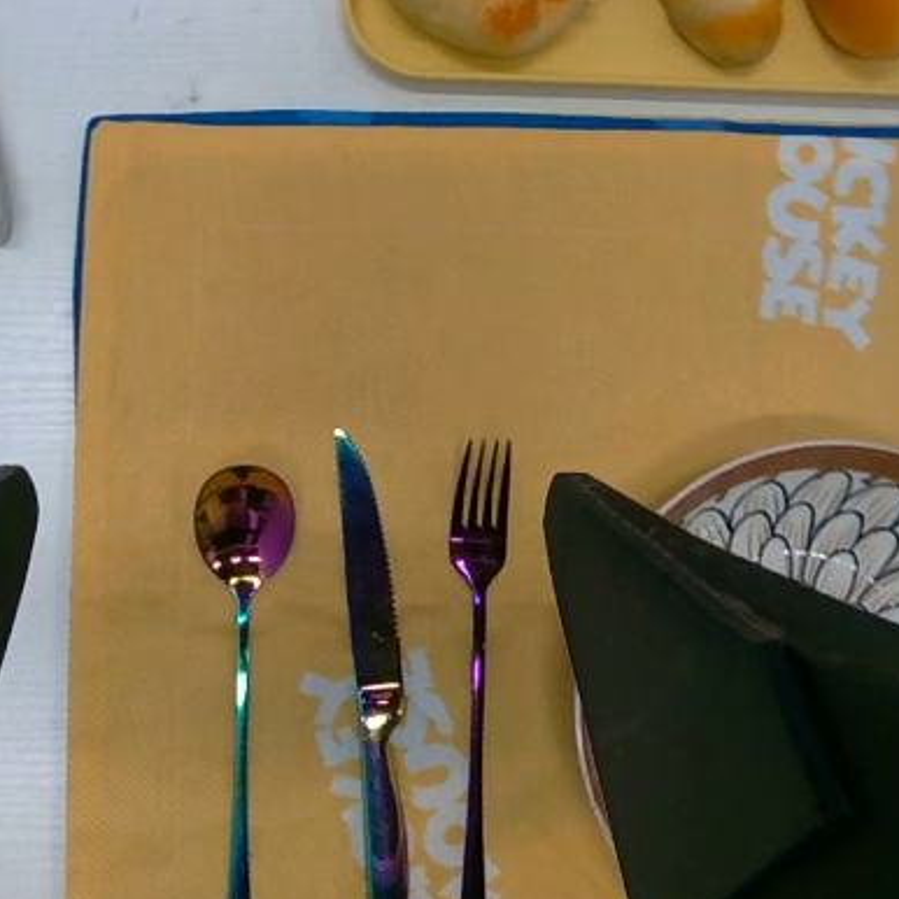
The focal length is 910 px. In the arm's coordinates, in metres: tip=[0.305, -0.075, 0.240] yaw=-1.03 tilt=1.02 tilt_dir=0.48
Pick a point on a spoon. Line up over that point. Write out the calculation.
Spoon: at (243, 508)
Where the gripper would land: (261, 500)
Offset right in the image ≈ -0.007 m
Offset up in the image ≈ -0.003 m
Image right, in the arm's axes = (cos(yaw), sin(yaw)) = (cos(-1.03), sin(-1.03)) = (0.515, -0.857)
Image up, in the arm's axes = (-sin(yaw), cos(yaw)) = (0.857, 0.515)
Move = offset right × image right + offset up × image up = -0.007 × (0.515, -0.857) + (-0.003) × (0.857, 0.515) = (-0.006, 0.004) m
Target = tip + move = (0.305, -0.075) + (-0.006, 0.004) = (0.299, -0.071) m
Length of the move = √((-0.006)² + 0.004²) = 0.007 m
Lined up before the move (within 0.02 m)? 0.007 < 0.02, so yes
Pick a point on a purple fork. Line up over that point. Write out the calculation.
Purple fork: at (480, 522)
Where the gripper would land: (261, 500)
Offset right in the image ≈ 0.090 m
Offset up in the image ≈ -0.009 m
Image right, in the arm's axes = (cos(yaw), sin(yaw)) = (cos(-1.03), sin(-1.03)) = (0.515, -0.857)
Image up, in the arm's axes = (-sin(yaw), cos(yaw)) = (0.857, 0.515)
Move = offset right × image right + offset up × image up = 0.090 × (0.515, -0.857) + (-0.009) × (0.857, 0.515) = (0.039, -0.082) m
Target = tip + move = (0.305, -0.075) + (0.039, -0.082) = (0.344, -0.157) m
Length of the move = √(0.039² + (-0.082)²) = 0.091 m
Lined up before the move (within 0.02 m)? 0.091 ≥ 0.02, so no
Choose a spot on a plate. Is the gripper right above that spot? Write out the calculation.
Plate: at (620, 45)
Where the gripper would land: (261, 500)
Offset right in the image ≈ 0.155 m
Offset up in the image ≈ 0.198 m
Image right, in the arm's axes = (cos(yaw), sin(yaw)) = (cos(-1.03), sin(-1.03)) = (0.515, -0.857)
Image up, in the arm's axes = (-sin(yaw), cos(yaw)) = (0.857, 0.515)
Move = offset right × image right + offset up × image up = 0.155 × (0.515, -0.857) + 0.198 × (0.857, 0.515) = (0.250, -0.031) m
Target = tip + move = (0.305, -0.075) + (0.250, -0.031) = (0.555, -0.106) m
Length of the move = √(0.250² + (-0.031)²) = 0.252 m
Lined up (within 0.02 m)? 0.252 ≥ 0.02, so no
